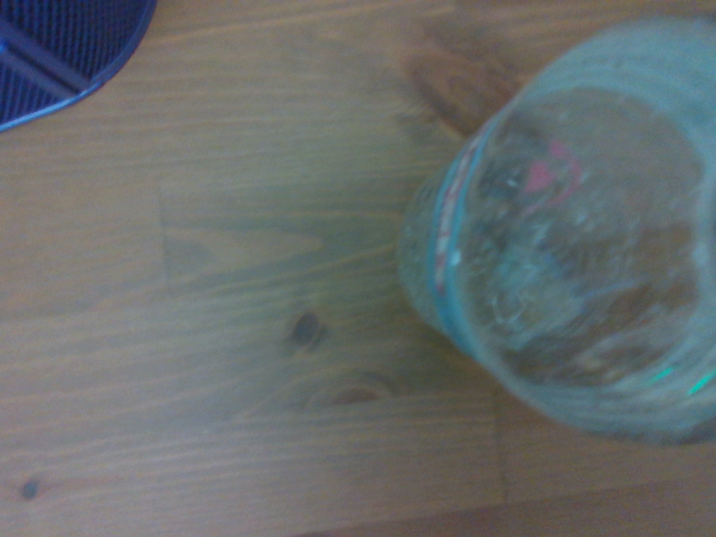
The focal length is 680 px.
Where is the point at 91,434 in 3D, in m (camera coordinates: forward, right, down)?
(0.250, -0.098, 0.063)

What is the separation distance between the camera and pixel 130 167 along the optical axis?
24.9cm

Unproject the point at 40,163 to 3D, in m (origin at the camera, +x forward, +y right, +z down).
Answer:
(0.248, -0.115, -0.036)

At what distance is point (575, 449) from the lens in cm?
25.8

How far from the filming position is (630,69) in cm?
11.6

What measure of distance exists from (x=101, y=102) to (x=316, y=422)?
141 millimetres

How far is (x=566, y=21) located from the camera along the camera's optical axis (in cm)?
25.7

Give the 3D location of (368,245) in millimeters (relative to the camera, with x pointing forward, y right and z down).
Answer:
(254, 3, -6)

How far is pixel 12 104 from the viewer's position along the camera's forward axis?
0.229m

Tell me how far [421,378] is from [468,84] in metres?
0.112

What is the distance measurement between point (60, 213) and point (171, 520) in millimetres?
120

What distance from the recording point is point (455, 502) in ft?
0.841

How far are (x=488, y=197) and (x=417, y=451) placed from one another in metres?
0.161

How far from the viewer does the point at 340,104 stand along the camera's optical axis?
25.3cm

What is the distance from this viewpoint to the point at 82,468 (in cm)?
25.0

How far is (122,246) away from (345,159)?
88 millimetres

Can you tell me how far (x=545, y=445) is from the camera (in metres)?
0.258
